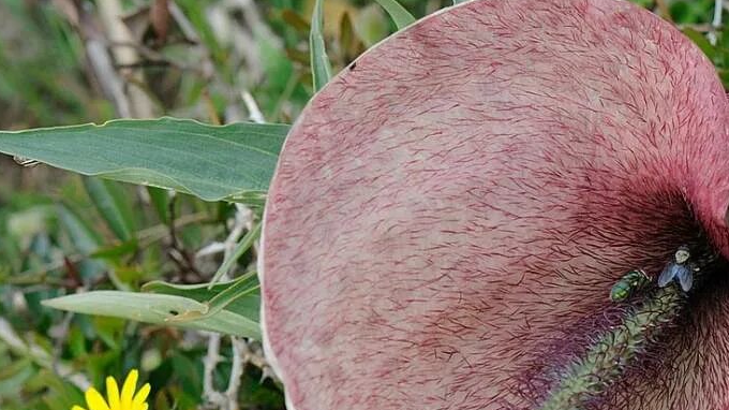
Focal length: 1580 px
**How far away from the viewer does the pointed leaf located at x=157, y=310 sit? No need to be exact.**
321 millimeters

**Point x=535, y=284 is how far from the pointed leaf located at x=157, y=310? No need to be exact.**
77 millimeters

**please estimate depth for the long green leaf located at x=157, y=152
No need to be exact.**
321 millimeters

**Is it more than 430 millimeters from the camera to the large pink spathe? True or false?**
false

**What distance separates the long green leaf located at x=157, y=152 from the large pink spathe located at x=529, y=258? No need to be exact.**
79 millimeters

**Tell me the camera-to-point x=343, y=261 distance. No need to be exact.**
286 millimeters

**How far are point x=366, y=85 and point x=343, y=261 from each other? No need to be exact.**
33 millimeters

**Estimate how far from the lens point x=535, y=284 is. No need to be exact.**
312 millimeters

